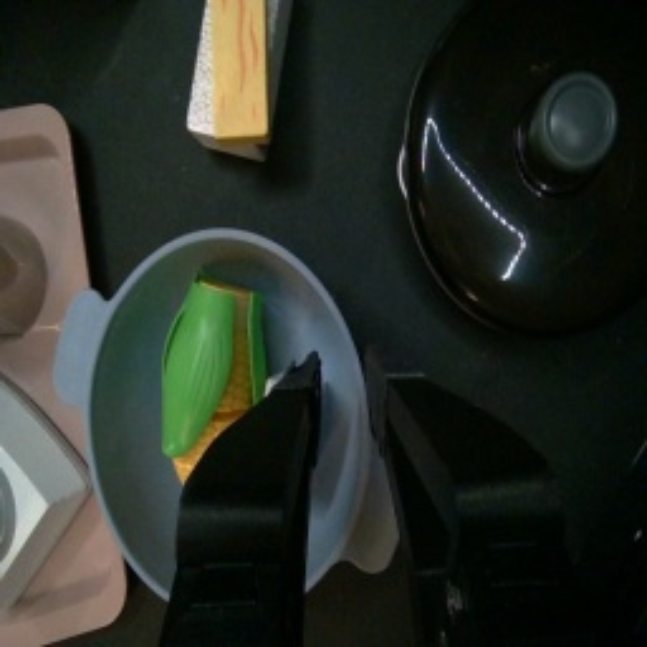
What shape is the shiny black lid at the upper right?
The lid is round, with a round knob on top.
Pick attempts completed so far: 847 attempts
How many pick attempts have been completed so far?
847 attempts
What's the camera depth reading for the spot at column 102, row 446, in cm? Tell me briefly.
Its depth is about 17.0 centimeters.
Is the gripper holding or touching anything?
It seems to have the bowl's rim between its jaws.
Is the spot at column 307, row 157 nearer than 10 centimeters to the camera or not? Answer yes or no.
no
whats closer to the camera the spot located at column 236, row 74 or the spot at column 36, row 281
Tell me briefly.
Should be the spot located at column 236, row 74.
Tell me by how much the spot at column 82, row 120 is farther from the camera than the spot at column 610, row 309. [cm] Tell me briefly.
Depth difference is 6.9 centimeters.
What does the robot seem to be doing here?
It seems to be moving a bowl or picking it up by its rim.
